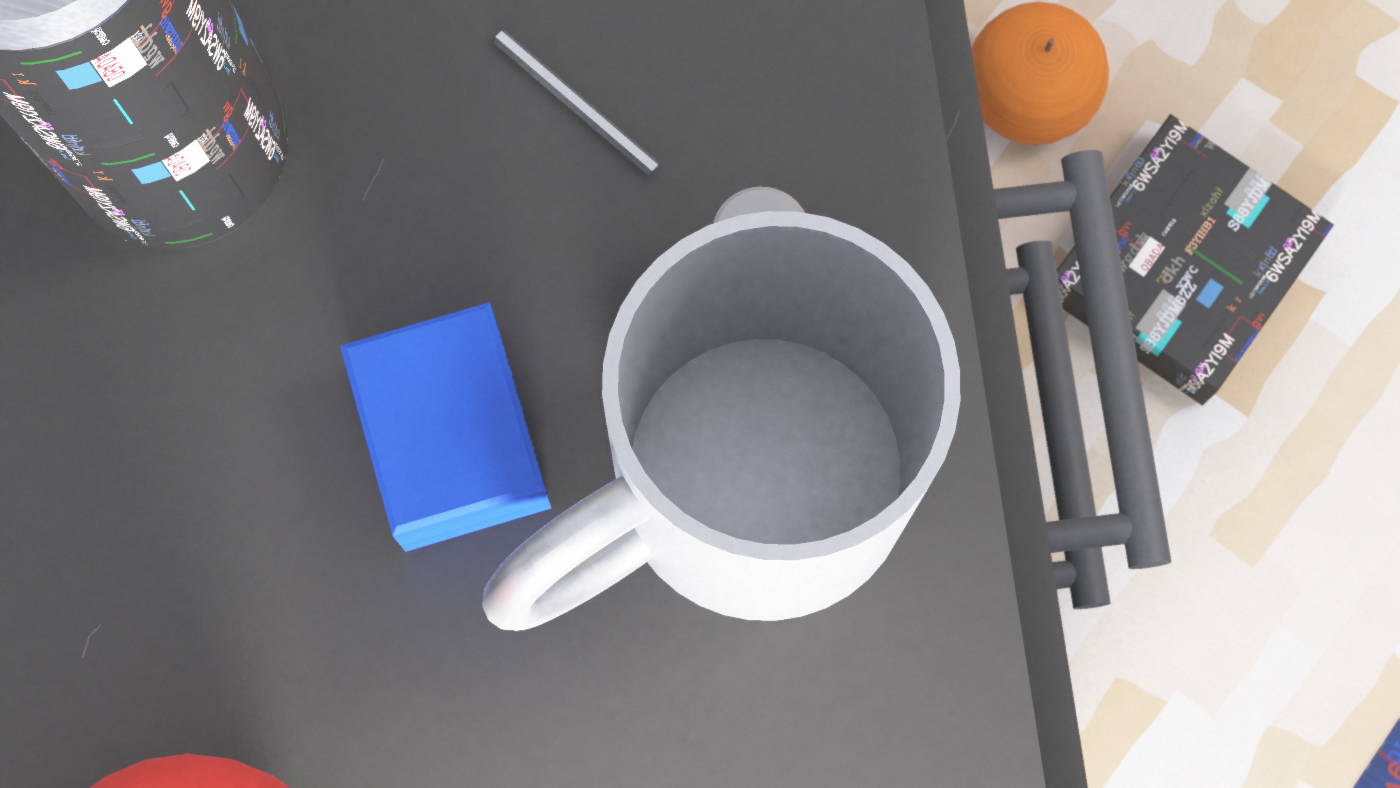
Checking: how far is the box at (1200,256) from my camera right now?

About 93.0 centimetres

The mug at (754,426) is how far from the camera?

About 51.1 centimetres

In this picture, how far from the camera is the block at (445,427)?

About 48.8 centimetres

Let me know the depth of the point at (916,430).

About 47.3 centimetres

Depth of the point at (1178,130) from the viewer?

About 94.3 centimetres

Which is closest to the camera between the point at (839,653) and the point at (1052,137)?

The point at (839,653)

